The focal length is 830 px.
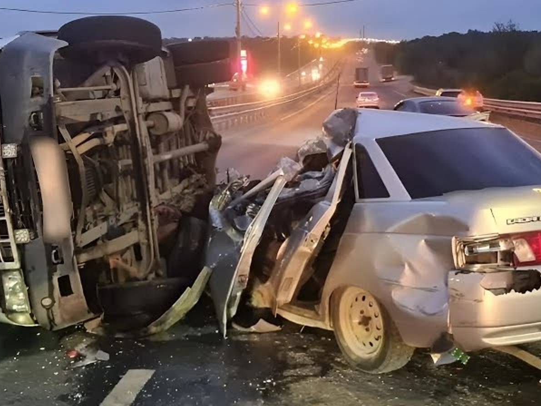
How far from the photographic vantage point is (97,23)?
19.1 ft

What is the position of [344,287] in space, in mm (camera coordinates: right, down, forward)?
(431, 490, 4857)

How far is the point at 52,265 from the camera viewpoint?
5.01 m

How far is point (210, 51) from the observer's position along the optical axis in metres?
8.20

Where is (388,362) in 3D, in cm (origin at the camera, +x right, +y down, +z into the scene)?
(66, 89, 470)

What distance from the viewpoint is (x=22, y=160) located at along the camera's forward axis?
4957 millimetres

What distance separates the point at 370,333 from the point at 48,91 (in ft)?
7.87

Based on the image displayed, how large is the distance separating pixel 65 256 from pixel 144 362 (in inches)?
32.7

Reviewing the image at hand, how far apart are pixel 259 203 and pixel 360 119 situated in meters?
1.09

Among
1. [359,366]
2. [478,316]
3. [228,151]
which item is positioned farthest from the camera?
[228,151]

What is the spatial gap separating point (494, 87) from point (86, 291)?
52145mm

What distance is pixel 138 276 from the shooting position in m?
5.92

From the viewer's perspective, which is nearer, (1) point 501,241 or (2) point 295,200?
(1) point 501,241

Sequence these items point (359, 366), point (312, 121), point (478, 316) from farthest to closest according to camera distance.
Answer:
1. point (312, 121)
2. point (359, 366)
3. point (478, 316)

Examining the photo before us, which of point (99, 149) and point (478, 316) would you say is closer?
point (478, 316)

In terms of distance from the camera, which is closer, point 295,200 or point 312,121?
point 295,200

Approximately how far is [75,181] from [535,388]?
3.07m

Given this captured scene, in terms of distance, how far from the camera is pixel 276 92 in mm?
57257

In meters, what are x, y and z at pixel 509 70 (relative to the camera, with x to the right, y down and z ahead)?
(17.03, -9.44, 58.46)

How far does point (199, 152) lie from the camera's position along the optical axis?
28.2 feet

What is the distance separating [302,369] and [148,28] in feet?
9.12

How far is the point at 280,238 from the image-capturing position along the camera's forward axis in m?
5.62

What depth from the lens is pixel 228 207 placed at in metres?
6.56
